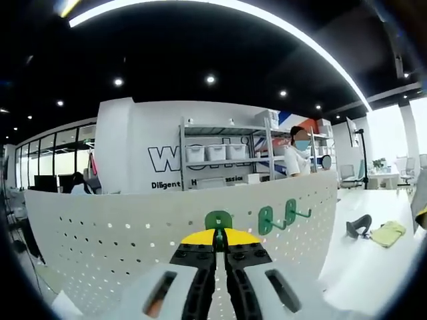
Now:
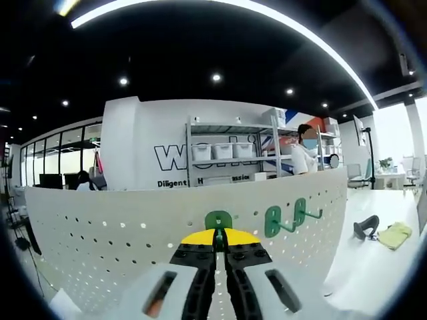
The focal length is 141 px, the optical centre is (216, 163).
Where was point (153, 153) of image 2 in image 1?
[146, 154]
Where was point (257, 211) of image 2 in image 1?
[251, 210]
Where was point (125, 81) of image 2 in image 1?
[119, 82]
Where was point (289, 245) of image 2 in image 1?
[281, 242]
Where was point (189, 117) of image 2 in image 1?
[182, 119]
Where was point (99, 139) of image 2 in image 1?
[93, 140]
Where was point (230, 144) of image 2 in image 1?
[223, 145]
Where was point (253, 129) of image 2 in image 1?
[246, 130]
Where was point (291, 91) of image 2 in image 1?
[285, 93]
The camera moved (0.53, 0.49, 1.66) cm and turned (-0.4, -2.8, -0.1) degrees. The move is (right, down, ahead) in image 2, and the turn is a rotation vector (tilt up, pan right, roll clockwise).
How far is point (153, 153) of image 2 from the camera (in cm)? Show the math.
Same point in image 1: (146, 154)
Lens distortion: too large to triangulate
Depth ~ 237.8 cm
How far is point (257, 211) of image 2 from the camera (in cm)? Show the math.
Same point in image 1: (251, 210)
Lens distortion: small
Without the rotation = (251, 210) rotated by (0.4, 2.8, 0.1) degrees = (258, 210)
Shift in x = 258 - 257 = 1 px, too small to triangulate
Depth ~ 15.6 cm
